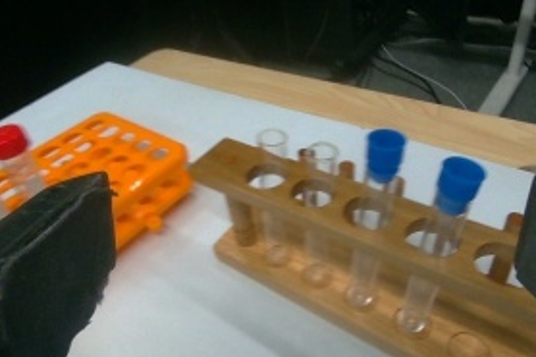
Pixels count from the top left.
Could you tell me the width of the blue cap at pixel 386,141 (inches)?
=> approx. 0.5 inches
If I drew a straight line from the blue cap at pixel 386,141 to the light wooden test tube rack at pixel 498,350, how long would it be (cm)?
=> approx. 12.7 centimeters
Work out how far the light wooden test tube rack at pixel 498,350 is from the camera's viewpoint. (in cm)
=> approx. 20.8 centimeters
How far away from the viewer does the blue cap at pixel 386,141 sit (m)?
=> approx. 0.173 meters
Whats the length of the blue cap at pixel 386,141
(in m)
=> approx. 0.022 meters
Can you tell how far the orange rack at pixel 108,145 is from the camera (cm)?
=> approx. 34.2 centimeters
